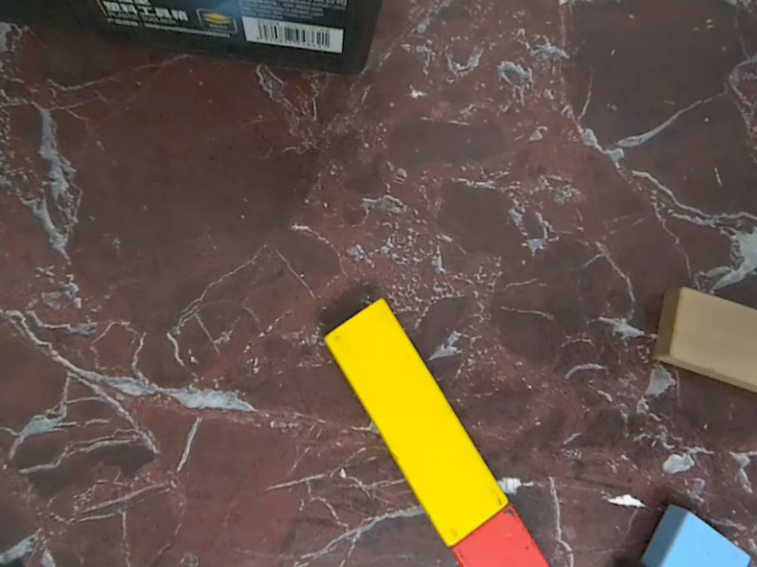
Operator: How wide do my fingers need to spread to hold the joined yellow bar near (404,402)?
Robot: 29 millimeters
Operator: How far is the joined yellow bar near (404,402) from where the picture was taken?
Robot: 262 millimeters
